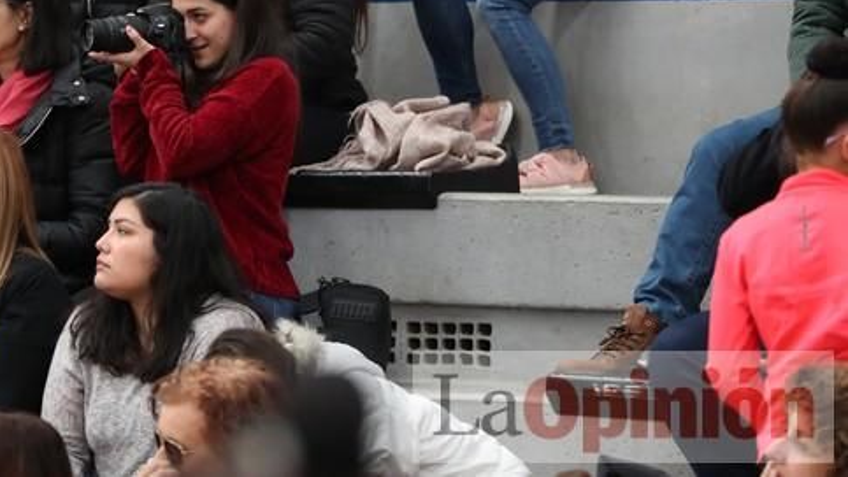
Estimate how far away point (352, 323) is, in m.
14.078
